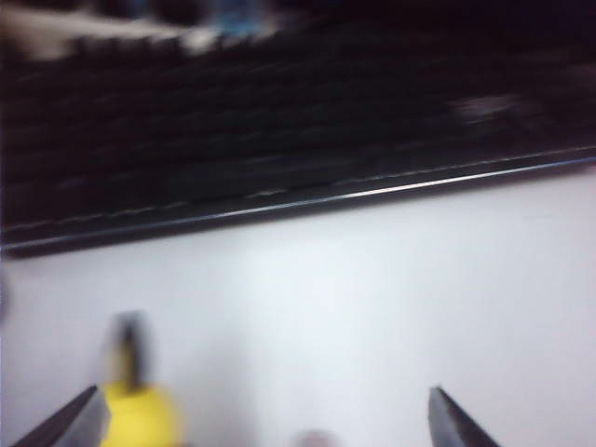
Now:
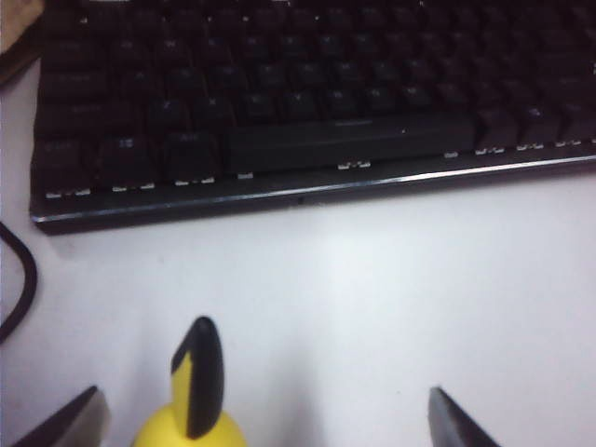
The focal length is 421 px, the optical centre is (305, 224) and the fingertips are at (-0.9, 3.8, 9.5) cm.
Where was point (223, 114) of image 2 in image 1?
[149, 156]
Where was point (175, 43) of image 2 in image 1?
[108, 97]
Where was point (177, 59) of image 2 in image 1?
[110, 111]
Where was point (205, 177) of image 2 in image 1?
[137, 207]
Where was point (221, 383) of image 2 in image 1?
[152, 358]
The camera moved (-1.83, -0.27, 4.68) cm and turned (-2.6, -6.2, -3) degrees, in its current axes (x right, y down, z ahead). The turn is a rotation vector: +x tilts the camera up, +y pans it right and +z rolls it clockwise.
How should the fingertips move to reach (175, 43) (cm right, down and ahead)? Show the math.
Same point in image 1: (108, 97)
Lens distortion: small
Without the rotation = (108, 97) rotated by (2.6, 6.2, 3) degrees = (166, 73)
Disparity in y = 73 - 43 = 30 px
Pixels from centre = 73 - 224 = -151 px
Depth = (focal length × move down - pixels from centre × move ahead) / disparity = (421 × (-0.27) - (-151) × 4.68) / 30 = (-113.67 - (-706.68)) / 30 = 593.01 / 30 = 19.8 cm
Right of the camera = (x - centre x) × depth / focal length = (175 - 305) × 19.8 / 421 = -6.1 cm
Down from the camera = (y - centre y) × depth / focal length = (43 - 224) × 19.8 / 421 = -8.5 cm
From the fingertips = (right, down, depth) - fingertips = (-6.1, -8.5, 19.8) - (-0.9, 3.8, 9.5) = (-5.2, -12.3, 10.3) cm
Is that point where the fingertips would close? no
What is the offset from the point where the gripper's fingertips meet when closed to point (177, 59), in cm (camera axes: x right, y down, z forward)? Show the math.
Same point in image 1: (110, 111)
Lens distortion: small
Without the rotation = (110, 111) rotated by (2.6, 6.2, 3) degrees = (167, 87)
Disparity in y = 87 - 59 = 28 px
Pixels from centre = 87 - 224 = -137 px
Depth = (focal length × move down - pixels from centre × move ahead) / disparity = (421 × (-0.27) - (-137) × 4.68) / 28 = (-113.67 - (-641.16)) / 28 = 527.49 / 28 = 18.8 cm
Right of the camera = (x - centre x) × depth / focal length = (177 - 305) × 18.8 / 421 = -5.7 cm
Down from the camera = (y - centre y) × depth / focal length = (59 - 224) × 18.8 / 421 = -7.4 cm
From the fingertips = (right, down, depth) - fingertips = (-5.7, -7.4, 18.8) - (-0.9, 3.8, 9.5) = (-4.8, -11.2, 9.3) cm
Is that point where the fingertips would close? no
